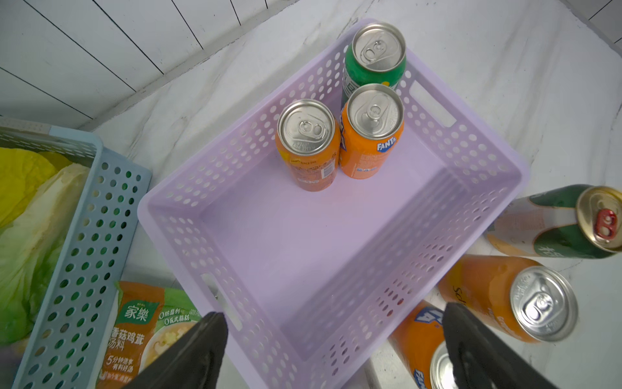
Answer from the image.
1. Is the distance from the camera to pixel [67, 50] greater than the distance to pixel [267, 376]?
Yes.
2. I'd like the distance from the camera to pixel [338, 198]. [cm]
30
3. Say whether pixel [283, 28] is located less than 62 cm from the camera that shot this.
Yes.
